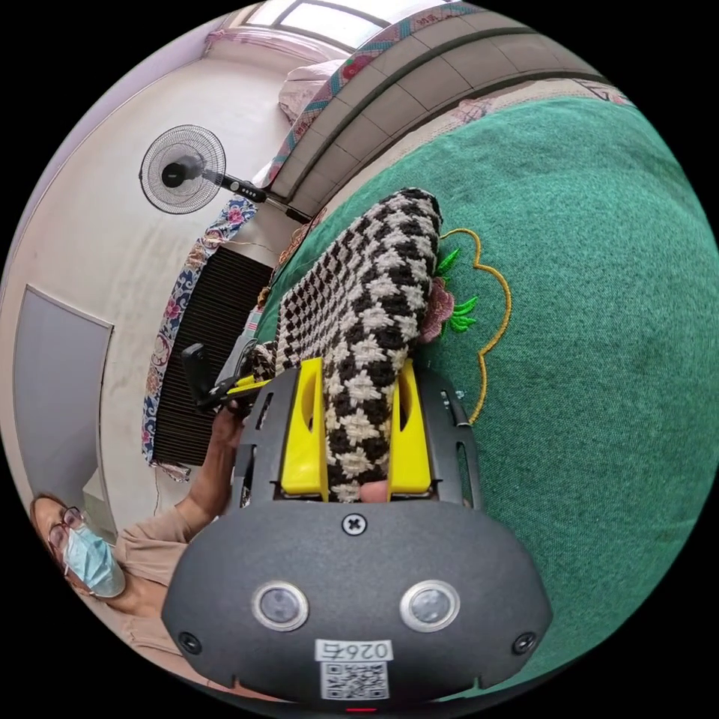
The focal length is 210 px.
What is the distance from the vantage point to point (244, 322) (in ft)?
4.282

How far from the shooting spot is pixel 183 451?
1.127 meters

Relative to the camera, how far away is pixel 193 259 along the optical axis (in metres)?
1.045

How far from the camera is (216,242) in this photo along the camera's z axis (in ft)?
3.652

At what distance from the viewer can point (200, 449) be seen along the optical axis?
3.918ft

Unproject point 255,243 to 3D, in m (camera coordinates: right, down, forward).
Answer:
(-0.800, -0.903, 1.301)

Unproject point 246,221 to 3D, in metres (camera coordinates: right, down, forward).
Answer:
(-0.873, -1.072, 1.226)

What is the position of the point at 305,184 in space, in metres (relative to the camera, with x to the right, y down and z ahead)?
(-0.419, -1.310, 1.177)

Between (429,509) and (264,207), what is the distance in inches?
76.96

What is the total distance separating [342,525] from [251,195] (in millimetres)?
1556

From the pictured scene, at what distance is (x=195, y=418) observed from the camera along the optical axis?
1172mm

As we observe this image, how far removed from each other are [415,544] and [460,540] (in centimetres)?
1.2

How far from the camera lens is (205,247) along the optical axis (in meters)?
1.077

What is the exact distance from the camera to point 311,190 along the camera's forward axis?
48.58 inches

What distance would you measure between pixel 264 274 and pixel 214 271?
1.163ft

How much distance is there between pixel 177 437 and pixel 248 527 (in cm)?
172.9

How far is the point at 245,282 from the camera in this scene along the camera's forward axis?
50.09 inches
